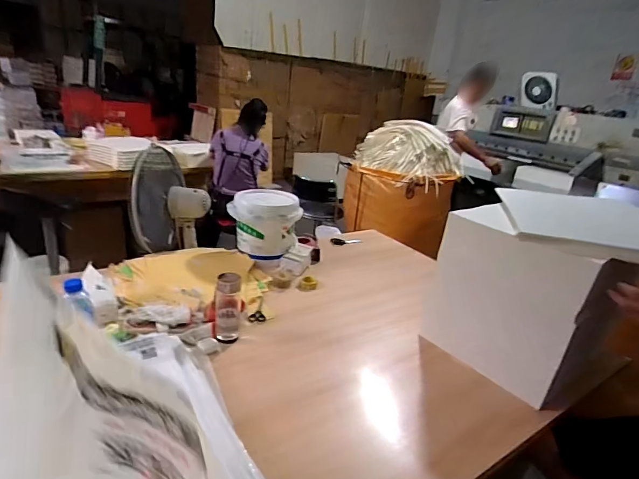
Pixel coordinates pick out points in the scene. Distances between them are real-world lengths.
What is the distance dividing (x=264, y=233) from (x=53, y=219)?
57.69 inches

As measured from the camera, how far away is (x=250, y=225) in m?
1.411

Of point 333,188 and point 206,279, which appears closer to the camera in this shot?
point 206,279

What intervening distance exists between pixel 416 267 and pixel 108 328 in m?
1.083

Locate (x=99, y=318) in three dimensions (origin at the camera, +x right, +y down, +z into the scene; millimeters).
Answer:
(-575, 208, 1047)

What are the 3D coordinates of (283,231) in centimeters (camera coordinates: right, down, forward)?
(-13.5, -3.1, 148.8)

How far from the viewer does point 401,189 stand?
2456mm

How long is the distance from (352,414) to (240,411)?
0.279 meters

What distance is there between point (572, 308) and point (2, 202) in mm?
2555

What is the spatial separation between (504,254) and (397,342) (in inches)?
16.20

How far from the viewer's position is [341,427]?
951 mm

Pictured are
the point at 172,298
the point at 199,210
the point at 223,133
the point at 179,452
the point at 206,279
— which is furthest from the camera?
the point at 223,133

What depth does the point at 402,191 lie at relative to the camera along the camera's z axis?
244.2 cm

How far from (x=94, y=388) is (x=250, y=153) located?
7.393ft

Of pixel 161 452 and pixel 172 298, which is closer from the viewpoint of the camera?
pixel 161 452

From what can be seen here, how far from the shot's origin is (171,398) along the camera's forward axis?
68.9 cm

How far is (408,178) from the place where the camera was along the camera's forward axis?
2496 mm

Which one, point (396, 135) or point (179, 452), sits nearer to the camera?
point (179, 452)

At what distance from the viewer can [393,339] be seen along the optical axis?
48.72 inches

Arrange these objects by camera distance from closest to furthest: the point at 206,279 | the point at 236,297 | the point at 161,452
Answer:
the point at 161,452
the point at 236,297
the point at 206,279

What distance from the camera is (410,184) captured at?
242.6cm

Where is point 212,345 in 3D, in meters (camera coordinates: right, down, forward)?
(-0.282, 0.278, 1.050)

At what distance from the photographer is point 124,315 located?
1.092 meters
